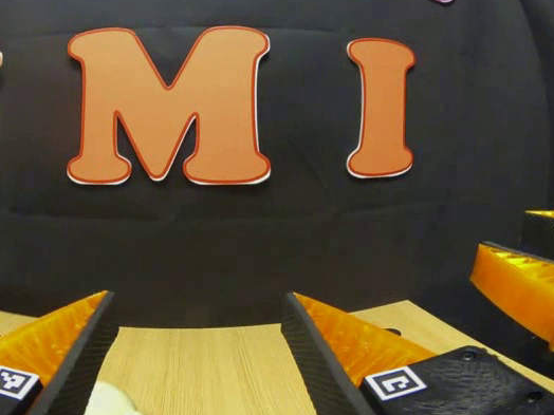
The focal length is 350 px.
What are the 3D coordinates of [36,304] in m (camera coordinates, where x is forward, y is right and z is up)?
(0.569, -0.496, -0.272)

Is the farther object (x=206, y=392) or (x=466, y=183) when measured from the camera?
(x=466, y=183)

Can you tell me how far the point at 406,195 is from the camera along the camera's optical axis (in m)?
0.676

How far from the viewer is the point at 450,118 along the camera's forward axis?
26.14 inches

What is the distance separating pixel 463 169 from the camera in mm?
707

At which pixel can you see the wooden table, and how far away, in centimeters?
(229, 389), 50.5 centimeters

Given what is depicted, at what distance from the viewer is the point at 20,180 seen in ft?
1.582

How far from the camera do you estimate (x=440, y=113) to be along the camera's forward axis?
0.651 meters

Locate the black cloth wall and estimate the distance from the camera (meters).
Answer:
(203, 230), 0.601 meters

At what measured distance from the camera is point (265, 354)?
2.033 ft

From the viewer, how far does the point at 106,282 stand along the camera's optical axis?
1.931 ft

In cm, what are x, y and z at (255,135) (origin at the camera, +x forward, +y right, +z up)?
(56.3, -3.6, 13.9)

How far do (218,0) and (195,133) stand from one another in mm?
288

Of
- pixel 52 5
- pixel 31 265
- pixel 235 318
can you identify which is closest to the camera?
pixel 52 5

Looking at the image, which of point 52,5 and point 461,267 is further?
point 461,267

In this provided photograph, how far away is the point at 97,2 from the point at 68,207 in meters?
0.444

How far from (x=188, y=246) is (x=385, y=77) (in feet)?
1.726

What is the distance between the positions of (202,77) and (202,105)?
54 millimetres

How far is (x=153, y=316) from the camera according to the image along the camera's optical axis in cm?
64.0
